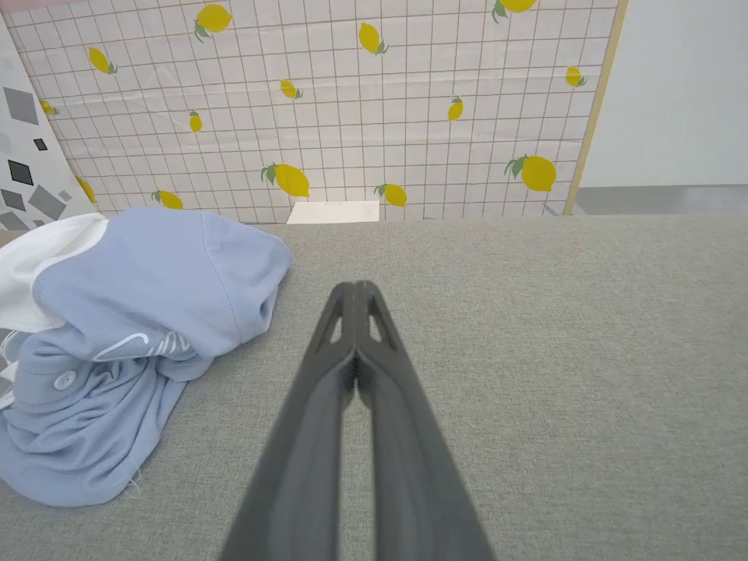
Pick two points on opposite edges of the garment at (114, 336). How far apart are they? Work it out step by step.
Real span ≈ 14.3 cm
Endpoints: (9, 243), (180, 394)
Span in pixels = √((180 - 9)² + (394 - 243)²) = 228 px
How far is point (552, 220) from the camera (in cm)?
42.7
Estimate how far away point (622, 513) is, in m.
0.180
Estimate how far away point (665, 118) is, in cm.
93.4
